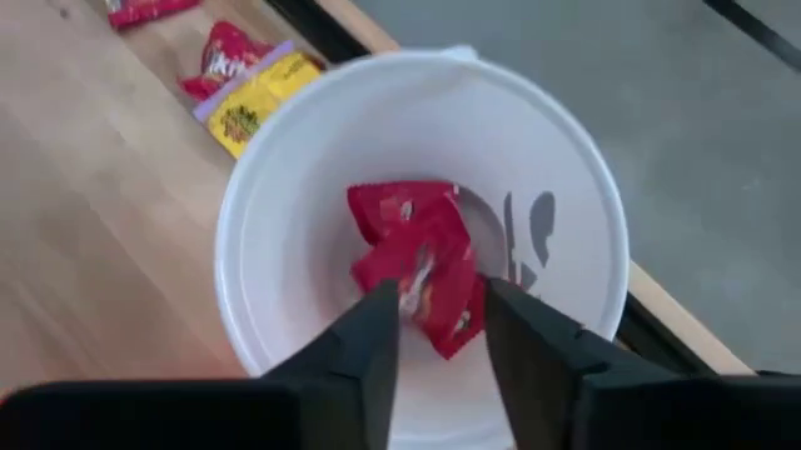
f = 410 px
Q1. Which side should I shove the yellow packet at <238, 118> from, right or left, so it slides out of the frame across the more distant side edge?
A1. left

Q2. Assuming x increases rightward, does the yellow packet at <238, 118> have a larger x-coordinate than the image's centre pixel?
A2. no

